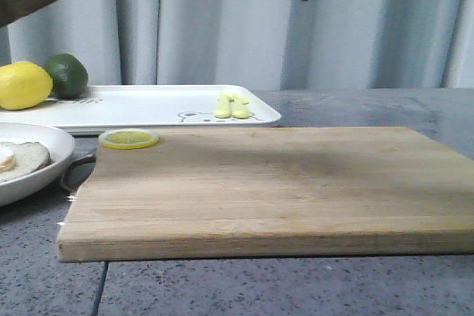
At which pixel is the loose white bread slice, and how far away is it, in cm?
(0, 12), 23.9 cm
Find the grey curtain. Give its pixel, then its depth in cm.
(278, 39), 77.5 cm
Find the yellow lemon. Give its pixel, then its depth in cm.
(24, 84), 59.0 cm
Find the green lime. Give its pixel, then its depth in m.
(70, 79), 0.652 m
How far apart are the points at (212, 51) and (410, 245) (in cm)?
65.4
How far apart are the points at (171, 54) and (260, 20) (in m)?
0.17
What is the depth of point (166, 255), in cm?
25.7
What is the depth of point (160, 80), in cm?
78.5
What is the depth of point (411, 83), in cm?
82.3
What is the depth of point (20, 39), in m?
0.75
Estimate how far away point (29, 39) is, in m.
0.76
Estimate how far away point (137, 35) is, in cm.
75.4
